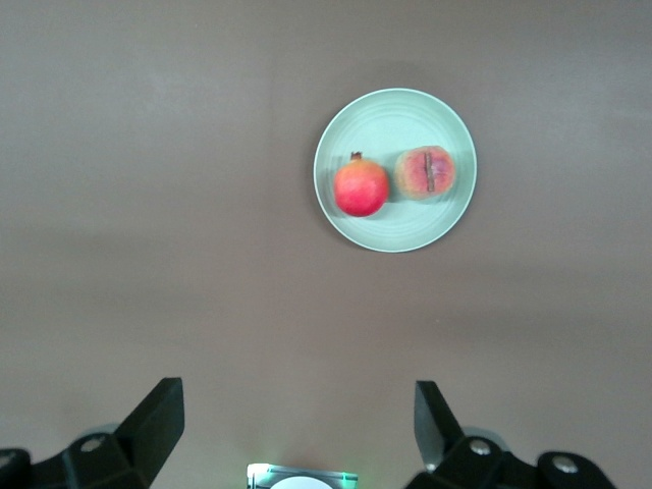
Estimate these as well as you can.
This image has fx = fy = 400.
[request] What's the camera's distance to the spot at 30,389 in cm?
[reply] It's about 66.7cm away.
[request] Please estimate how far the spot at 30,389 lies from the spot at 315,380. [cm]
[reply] Around 49.0cm, point to point.
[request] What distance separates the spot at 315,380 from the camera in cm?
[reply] Estimated at 63.7cm.
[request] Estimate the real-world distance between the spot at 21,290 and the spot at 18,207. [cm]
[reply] It comes to 13.6cm.
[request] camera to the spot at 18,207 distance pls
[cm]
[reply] Looks like 60.5cm.
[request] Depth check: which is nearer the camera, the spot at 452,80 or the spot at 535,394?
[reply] The spot at 452,80 is closer to the camera.
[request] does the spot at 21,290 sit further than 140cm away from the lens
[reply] No.
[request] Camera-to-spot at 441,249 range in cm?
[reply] The camera is 58.5cm from the spot at 441,249.
